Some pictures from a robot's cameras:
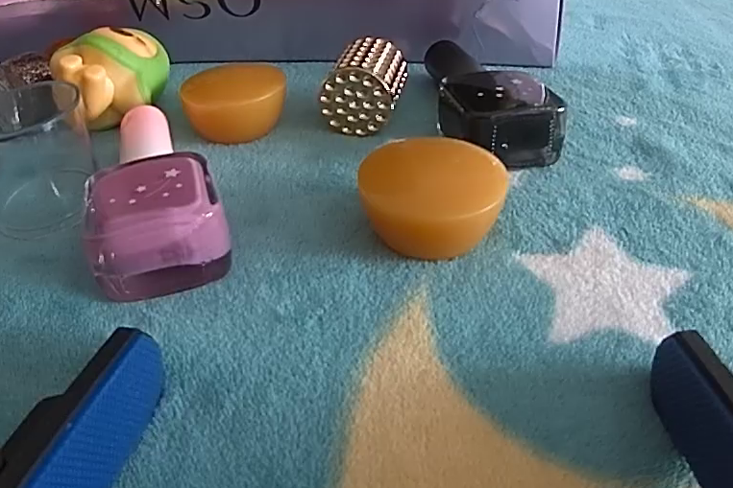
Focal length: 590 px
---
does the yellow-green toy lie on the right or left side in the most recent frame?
left
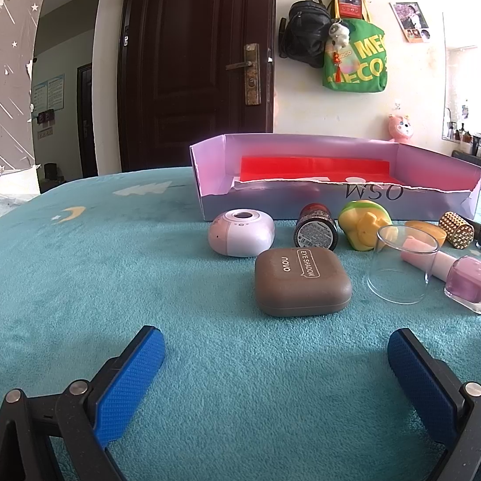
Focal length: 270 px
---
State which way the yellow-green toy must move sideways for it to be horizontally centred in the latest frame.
left
